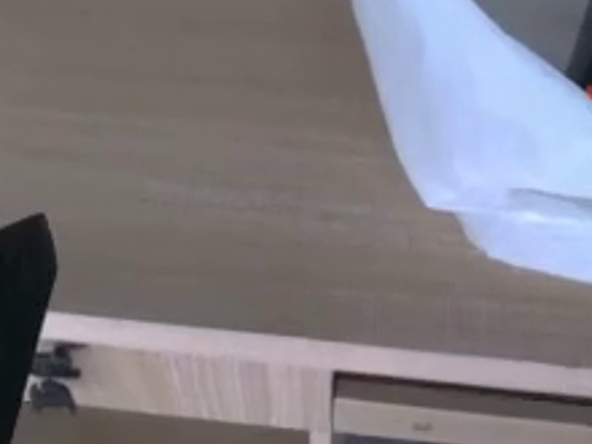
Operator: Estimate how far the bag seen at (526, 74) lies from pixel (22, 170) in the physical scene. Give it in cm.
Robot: Estimated: 27.5 centimetres.
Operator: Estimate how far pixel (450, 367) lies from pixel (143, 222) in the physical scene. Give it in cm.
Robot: Estimated: 17.4 centimetres.
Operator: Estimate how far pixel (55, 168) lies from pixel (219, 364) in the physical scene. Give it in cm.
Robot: Estimated: 14.0 centimetres.
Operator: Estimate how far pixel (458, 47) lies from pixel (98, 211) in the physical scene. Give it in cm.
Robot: Estimated: 20.9 centimetres.
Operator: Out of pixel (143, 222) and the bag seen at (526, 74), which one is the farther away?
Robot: Pixel (143, 222) is further.
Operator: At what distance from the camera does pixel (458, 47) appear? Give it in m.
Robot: I'd estimate 0.368 metres.
